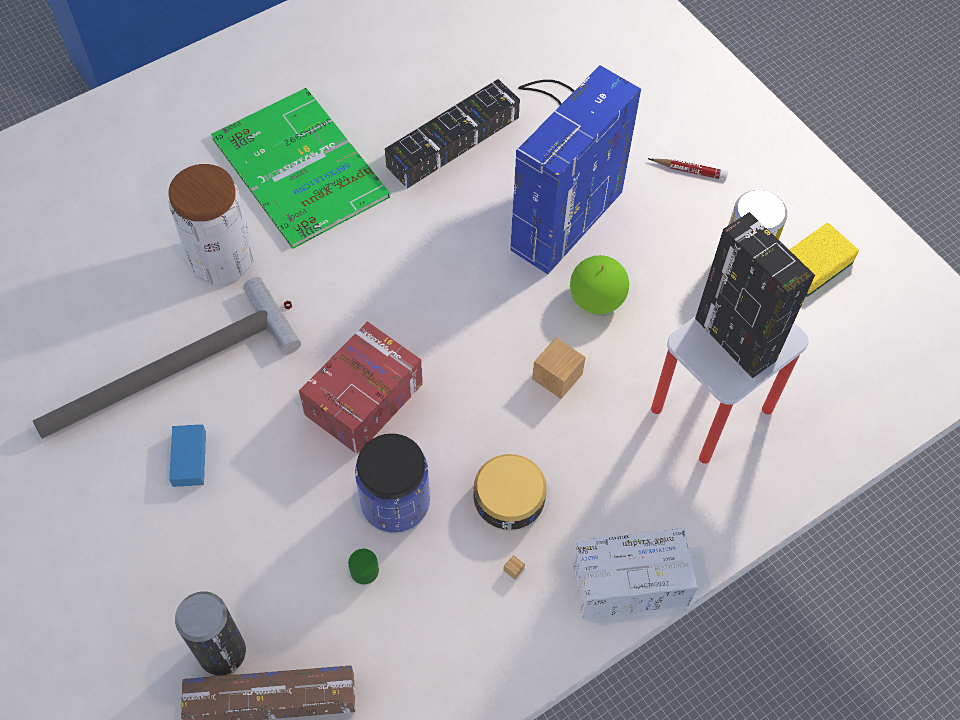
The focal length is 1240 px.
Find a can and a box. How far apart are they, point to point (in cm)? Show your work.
Can: at (509, 491), depth: about 143.4 cm
Box: at (634, 573), depth: about 135.7 cm
Gap in the image plane: about 15.8 cm
Depth gap = 143.4 - 135.7 = 7.7 cm
Total distance = sqrt(gap in the image plane^2 + depth gap^2) = sqrt(15.8^2 + 7.7^2) = 17.6 cm
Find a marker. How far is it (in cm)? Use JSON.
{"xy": [692, 168], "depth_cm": 169.9}
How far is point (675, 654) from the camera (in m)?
2.135
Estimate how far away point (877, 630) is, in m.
2.160
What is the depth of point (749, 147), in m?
1.734
